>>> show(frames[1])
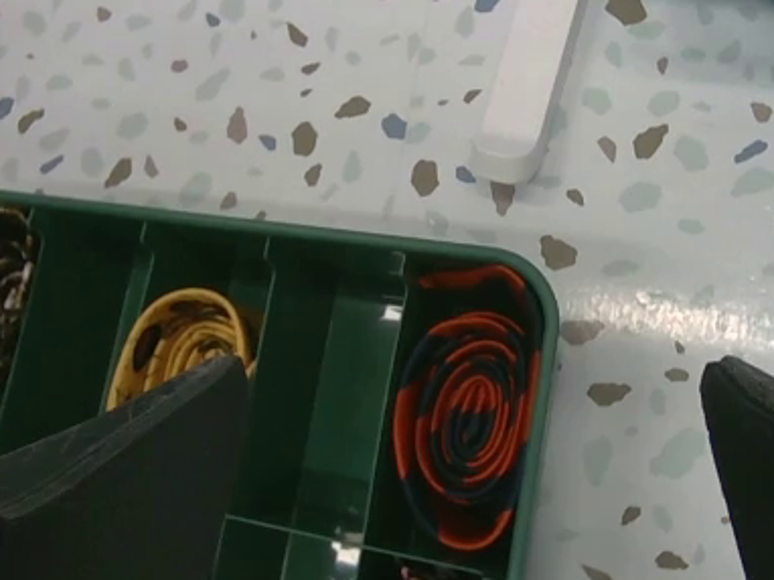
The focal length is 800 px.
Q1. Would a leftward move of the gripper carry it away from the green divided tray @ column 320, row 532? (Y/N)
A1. N

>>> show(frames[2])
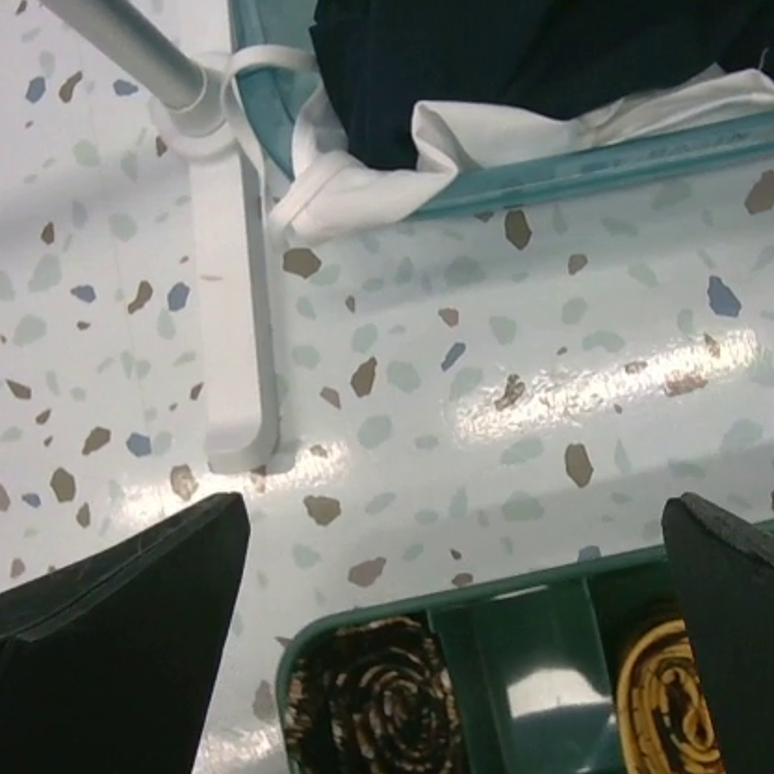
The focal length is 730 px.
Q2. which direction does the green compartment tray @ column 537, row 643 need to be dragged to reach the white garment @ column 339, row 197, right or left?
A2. left

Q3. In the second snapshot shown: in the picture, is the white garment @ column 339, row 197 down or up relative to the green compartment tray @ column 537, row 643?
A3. up

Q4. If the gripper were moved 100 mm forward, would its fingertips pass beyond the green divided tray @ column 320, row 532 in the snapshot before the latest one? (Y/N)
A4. Y

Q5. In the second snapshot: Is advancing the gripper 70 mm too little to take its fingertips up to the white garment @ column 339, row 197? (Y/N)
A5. Y

